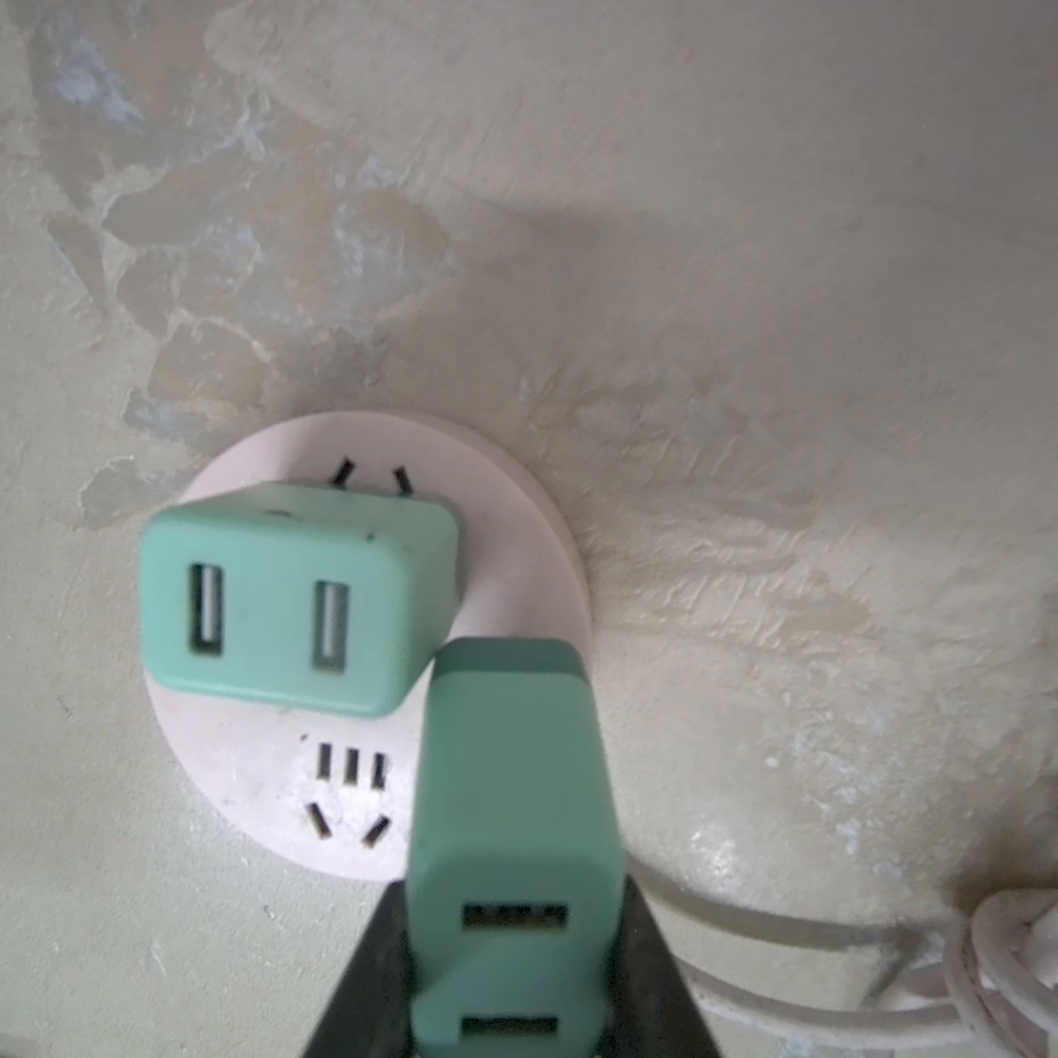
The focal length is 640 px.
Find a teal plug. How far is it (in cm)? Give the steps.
Pixel: (513, 839)
Edge pixels: (410, 857), (624, 857)
Size in pixels = 624 - 410 = 214 px
Physical size ≈ 2.6 cm
Distance = focal length * physical size / size in pixels = 640 * 2.6 / 214 = 7.8 cm
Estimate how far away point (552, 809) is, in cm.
8.0
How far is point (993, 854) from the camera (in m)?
0.164
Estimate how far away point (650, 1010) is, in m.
0.072
